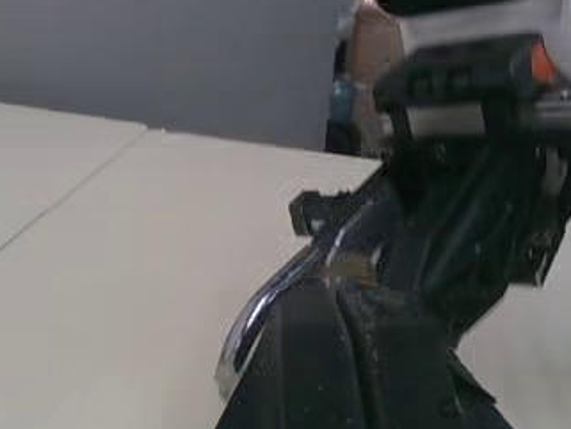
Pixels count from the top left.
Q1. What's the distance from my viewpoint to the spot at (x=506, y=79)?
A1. 14.7 cm.

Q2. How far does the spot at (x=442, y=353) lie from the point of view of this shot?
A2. 7.2 cm.

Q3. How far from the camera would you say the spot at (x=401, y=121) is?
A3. 16.1 cm.

